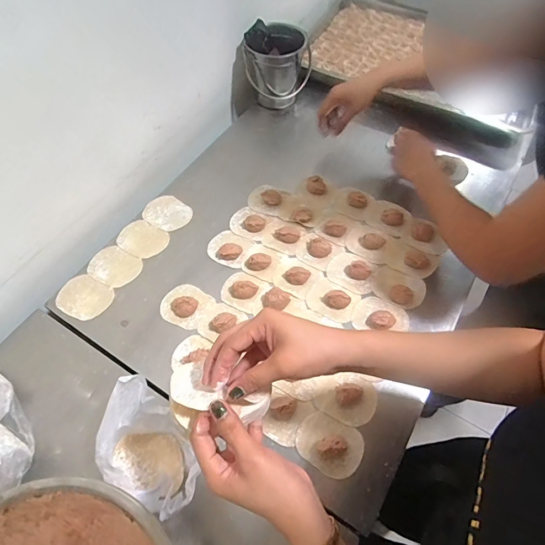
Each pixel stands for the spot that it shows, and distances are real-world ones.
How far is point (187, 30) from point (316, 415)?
74.8cm

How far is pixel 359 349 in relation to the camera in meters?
0.315

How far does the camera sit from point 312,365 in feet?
0.998

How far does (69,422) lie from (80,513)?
7.60 inches

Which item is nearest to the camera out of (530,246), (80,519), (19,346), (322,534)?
(322,534)

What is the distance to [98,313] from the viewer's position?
607 mm

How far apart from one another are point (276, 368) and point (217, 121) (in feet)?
2.452

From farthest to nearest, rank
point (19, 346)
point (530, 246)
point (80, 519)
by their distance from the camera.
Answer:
point (19, 346), point (530, 246), point (80, 519)

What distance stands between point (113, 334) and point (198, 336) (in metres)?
0.140

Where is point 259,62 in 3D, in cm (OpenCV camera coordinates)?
(-2.9, -46.7, 80.5)

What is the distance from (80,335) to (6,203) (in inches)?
9.47

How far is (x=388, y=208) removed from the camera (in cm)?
71.1

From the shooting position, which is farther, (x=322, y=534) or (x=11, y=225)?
(x=11, y=225)

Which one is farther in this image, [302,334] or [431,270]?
[431,270]

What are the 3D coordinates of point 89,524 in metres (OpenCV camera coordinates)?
(-0.194, 0.268, 0.379)

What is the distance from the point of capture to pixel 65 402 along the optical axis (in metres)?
0.555

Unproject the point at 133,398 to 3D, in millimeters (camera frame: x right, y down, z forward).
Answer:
(-184, 167, 474)

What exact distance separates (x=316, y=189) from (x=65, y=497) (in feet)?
2.040

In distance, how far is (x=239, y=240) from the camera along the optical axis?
685 millimetres

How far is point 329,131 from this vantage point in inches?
29.69

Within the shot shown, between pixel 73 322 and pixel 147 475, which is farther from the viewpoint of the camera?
pixel 73 322

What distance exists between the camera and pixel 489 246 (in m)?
0.481

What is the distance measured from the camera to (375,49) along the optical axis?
0.971 meters
